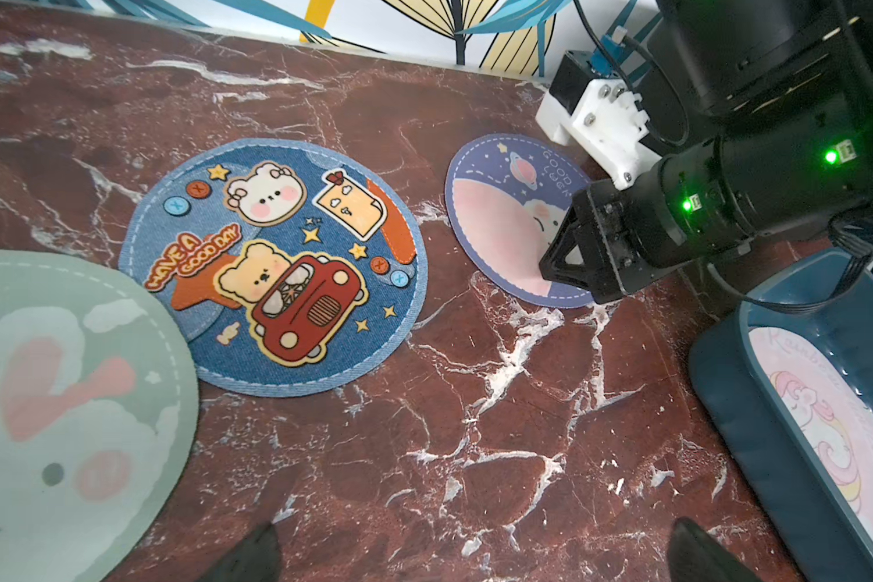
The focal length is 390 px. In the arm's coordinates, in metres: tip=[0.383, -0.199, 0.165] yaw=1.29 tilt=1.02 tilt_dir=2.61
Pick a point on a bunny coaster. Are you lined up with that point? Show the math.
Bunny coaster: at (57, 394)
Spot straight below the gripper: (373, 539)
Gap right in the picture ≈ -0.160 m
Gap up in the picture ≈ 0.059 m
Picture right, in the arm's axes = (cos(yaw), sin(yaw)) = (cos(1.29), sin(1.29)) = (0.277, 0.961)
Picture up, in the arm's axes = (-sin(yaw), cos(yaw)) = (-0.961, 0.277)
Move = gap right × picture right + gap up × picture up = -0.160 × (0.277, 0.961) + 0.059 × (-0.961, 0.277) = (-0.101, -0.137) m
Target = tip + move = (0.383, -0.199) + (-0.101, -0.137) = (0.282, -0.336) m
Length of the move = √((-0.101)² + (-0.137)²) = 0.170 m
Lined up (within 0.02 m)? 0.170 ≥ 0.02, so no
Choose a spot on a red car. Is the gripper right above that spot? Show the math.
Red car: at (302, 311)
Spot straight below the gripper: (373, 539)
Gap right in the picture ≈ -0.059 m
Gap up in the picture ≈ 0.119 m
Picture right, in the arm's axes = (cos(yaw), sin(yaw)) = (cos(1.29), sin(1.29)) = (0.277, 0.961)
Picture up, in the arm's axes = (-sin(yaw), cos(yaw)) = (-0.961, 0.277)
Move = gap right × picture right + gap up × picture up = -0.059 × (0.277, 0.961) + 0.119 × (-0.961, 0.277) = (-0.131, -0.024) m
Target = tip + move = (0.383, -0.199) + (-0.131, -0.024) = (0.252, -0.223) m
Length of the move = √((-0.131)² + (-0.024)²) = 0.133 m
Lined up (within 0.02 m)? 0.133 ≥ 0.02, so no
